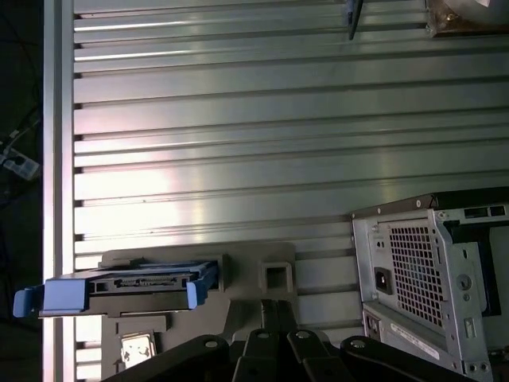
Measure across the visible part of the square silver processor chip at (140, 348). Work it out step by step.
Real size ≈ 3.5 cm
Edges: (121, 352), (154, 346)
Apparent size = √((154 − 121)² + (352 − 346)²) = 34 px
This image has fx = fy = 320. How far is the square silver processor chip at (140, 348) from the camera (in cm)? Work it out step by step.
Depth = focal length × real size / apparent size = 320 × 3.5 / 34 = 32.9 cm
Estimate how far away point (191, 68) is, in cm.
38.9
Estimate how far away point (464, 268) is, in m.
0.192
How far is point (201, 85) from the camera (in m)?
0.386
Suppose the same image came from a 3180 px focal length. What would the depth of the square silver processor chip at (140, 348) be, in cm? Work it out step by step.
Depth = focal length × real size / apparent size = 3180 × 3.5 / 34 = 327.4 cm
